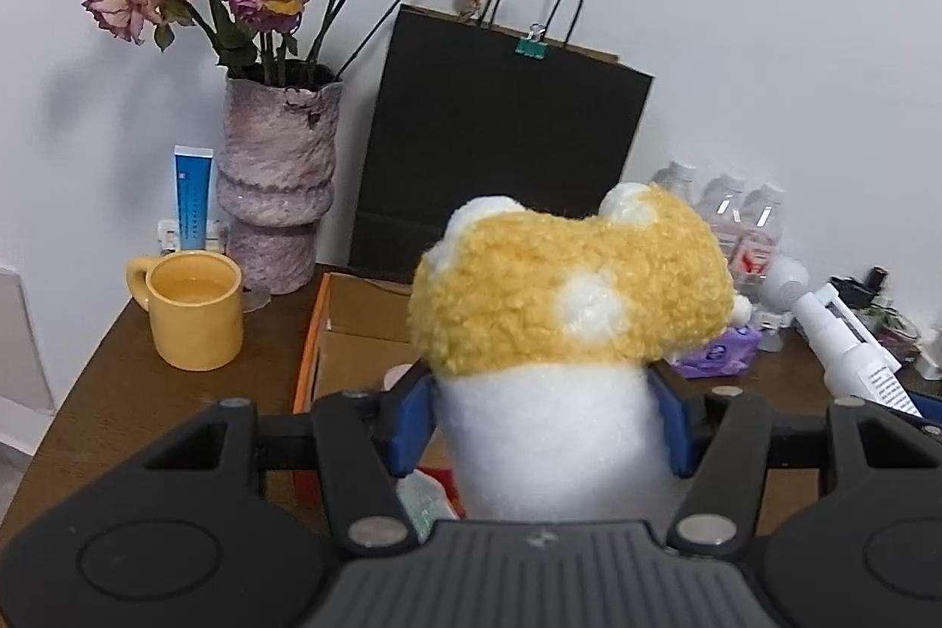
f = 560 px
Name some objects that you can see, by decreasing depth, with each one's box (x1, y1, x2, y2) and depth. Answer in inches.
1. clear plastic bottle: [731, 184, 784, 283], 28.2 in
2. clear plastic bottle: [694, 173, 745, 261], 27.7 in
3. clear plastic bottle: [651, 160, 696, 206], 26.4 in
4. purple tissue pack: [674, 327, 761, 379], 25.6 in
5. cardboard box: [294, 273, 450, 505], 21.6 in
6. blue tube: [175, 146, 214, 250], 20.1 in
7. teal binder clip: [515, 23, 546, 59], 19.7 in
8. yellow mug: [126, 250, 243, 371], 18.7 in

